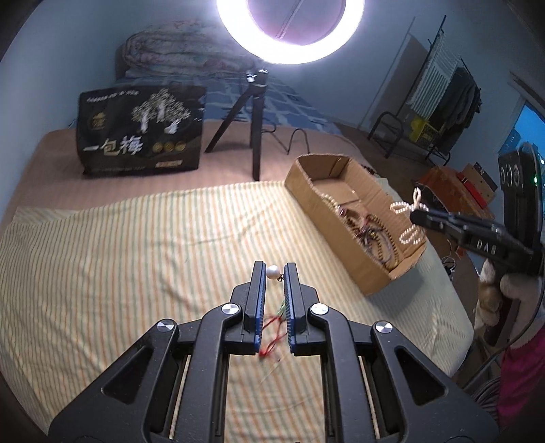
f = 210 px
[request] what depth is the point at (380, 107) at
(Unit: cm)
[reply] 183.5 cm
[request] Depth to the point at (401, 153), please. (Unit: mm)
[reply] 1927 mm
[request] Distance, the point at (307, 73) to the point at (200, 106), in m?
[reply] 1.549 m
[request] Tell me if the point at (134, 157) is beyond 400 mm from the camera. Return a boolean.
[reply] false
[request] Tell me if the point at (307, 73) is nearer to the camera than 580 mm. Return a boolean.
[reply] false
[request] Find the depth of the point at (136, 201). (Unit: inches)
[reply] 10.4 in
